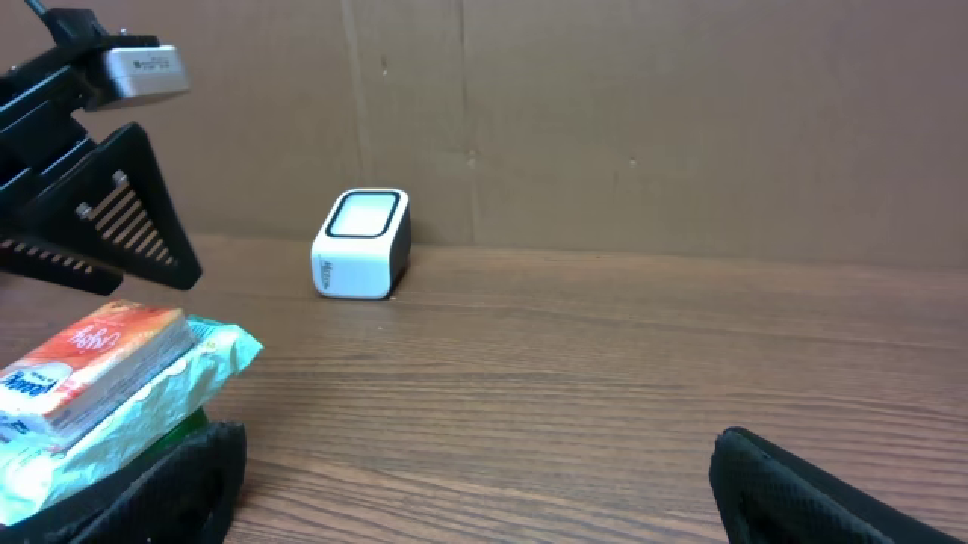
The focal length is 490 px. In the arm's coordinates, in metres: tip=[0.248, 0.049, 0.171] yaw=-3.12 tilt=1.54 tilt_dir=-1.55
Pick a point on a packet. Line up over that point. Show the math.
Packet: pixel (105, 377)
Spot straight below the gripper: below the image
Offset right in the image ≈ -0.173 m
Offset up in the image ≈ 0.104 m
Image right, in the arm's axes = (cos(yaw), sin(yaw)) = (cos(-3.12), sin(-3.12)) = (-1.000, -0.022)
Image up, in the arm's axes = (-sin(yaw), cos(yaw)) = (0.022, -1.000)
Move = offset right × image right + offset up × image up = -0.173 × (-1.000, -0.022) + 0.104 × (0.022, -1.000) = (0.175, -0.100) m
Target = tip + move = (0.248, 0.049) + (0.175, -0.100) = (0.423, -0.051) m
Distance to move = √(0.175² + (-0.100)²) = 0.202 m
Lined up before the move (within 0.02 m)? 0.202 ≥ 0.02, so no
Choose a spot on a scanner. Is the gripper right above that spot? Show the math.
Scanner: pixel (363, 247)
Spot straight below the gripper: below the image
Offset right in the image ≈ -0.129 m
Offset up in the image ≈ 0.397 m
Image right, in the arm's axes = (cos(yaw), sin(yaw)) = (cos(-3.12), sin(-3.12)) = (-1.000, -0.022)
Image up, in the arm's axes = (-sin(yaw), cos(yaw)) = (0.022, -1.000)
Move = offset right × image right + offset up × image up = -0.129 × (-1.000, -0.022) + 0.397 × (0.022, -1.000) = (0.138, -0.394) m
Target = tip + move = (0.248, 0.049) + (0.138, -0.394) = (0.386, -0.345) m
Distance to move = √(0.138² + (-0.394)²) = 0.417 m
Lined up (within 0.02 m)? 0.417 ≥ 0.02, so no
